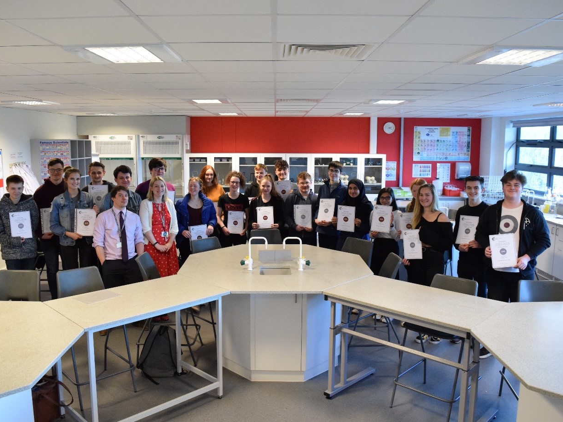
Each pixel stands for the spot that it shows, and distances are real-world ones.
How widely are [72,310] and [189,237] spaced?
7.75 feet

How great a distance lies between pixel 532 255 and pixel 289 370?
234 centimetres

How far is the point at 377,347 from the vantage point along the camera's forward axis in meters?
4.58

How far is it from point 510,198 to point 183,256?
3804 millimetres

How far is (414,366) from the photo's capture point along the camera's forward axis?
152 inches

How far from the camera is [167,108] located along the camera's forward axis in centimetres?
765

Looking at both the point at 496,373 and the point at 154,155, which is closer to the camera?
the point at 496,373

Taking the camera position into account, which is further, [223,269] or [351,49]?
[223,269]

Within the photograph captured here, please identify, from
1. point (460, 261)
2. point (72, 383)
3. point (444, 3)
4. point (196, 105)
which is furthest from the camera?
point (196, 105)

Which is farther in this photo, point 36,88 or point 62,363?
point 36,88

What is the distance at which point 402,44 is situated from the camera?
9.53 ft

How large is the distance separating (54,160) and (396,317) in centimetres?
434

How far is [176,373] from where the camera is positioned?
12.8 ft

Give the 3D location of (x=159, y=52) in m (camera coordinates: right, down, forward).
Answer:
(-0.85, -1.11, 3.09)

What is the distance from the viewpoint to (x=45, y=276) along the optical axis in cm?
721

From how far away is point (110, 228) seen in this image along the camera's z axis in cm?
441

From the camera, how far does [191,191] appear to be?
548 cm

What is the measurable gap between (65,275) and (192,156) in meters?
6.18

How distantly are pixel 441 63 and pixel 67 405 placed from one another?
3.83 metres

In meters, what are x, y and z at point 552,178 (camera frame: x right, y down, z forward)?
(5.07, -0.62, 8.47)

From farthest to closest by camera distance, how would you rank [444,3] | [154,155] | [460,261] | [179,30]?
[154,155], [460,261], [179,30], [444,3]

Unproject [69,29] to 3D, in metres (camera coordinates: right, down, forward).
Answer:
(-1.21, -1.04, 2.51)

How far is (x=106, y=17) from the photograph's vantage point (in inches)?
90.7
